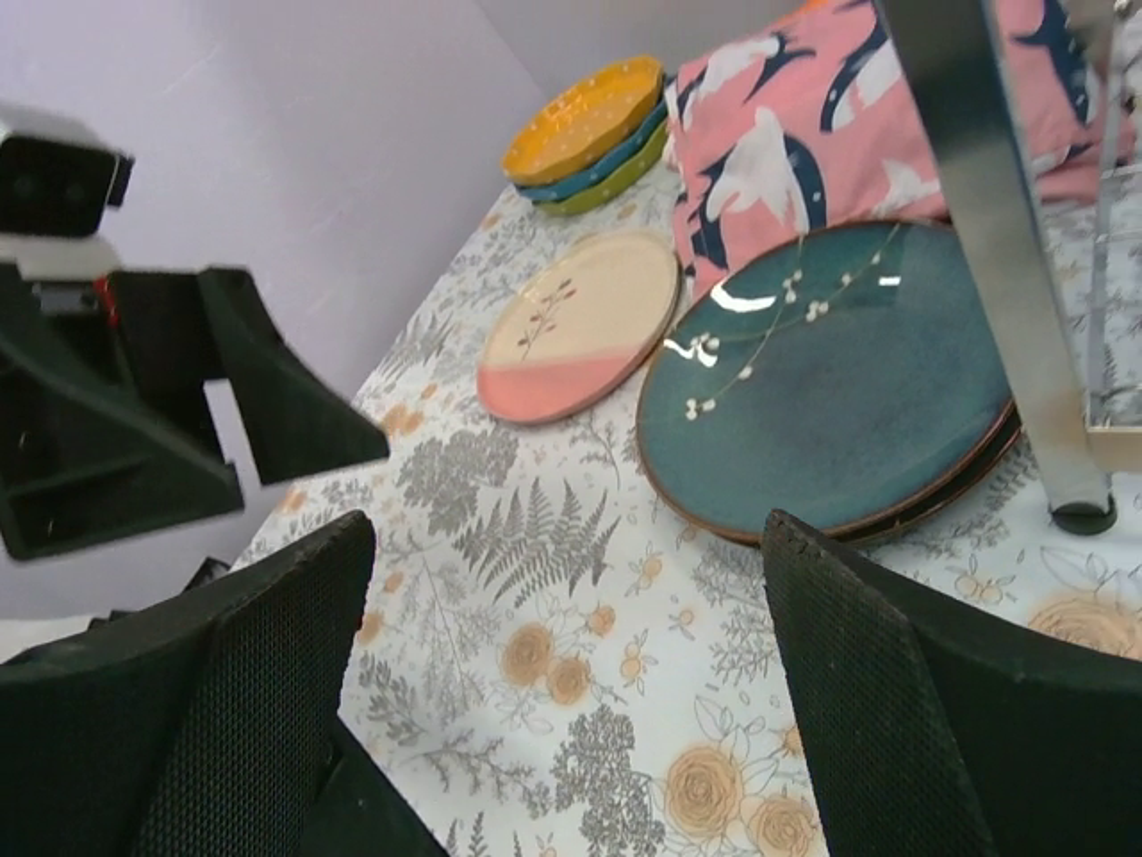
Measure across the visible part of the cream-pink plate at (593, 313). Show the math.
Physical size ≈ 20.4 cm
Edges: (494, 413), (666, 242)
Apparent size = √((666 - 494)² + (413 - 242)²) = 243 px
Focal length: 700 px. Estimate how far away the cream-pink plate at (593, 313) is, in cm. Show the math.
Depth = focal length × physical size / apparent size = 700 × 20.4 / 243 = 58.8 cm
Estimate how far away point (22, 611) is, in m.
0.697
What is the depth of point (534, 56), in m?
0.915
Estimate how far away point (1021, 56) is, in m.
0.384
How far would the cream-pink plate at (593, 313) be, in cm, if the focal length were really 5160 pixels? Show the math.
Depth = focal length × physical size / apparent size = 5160 × 20.4 / 243 = 433.2 cm
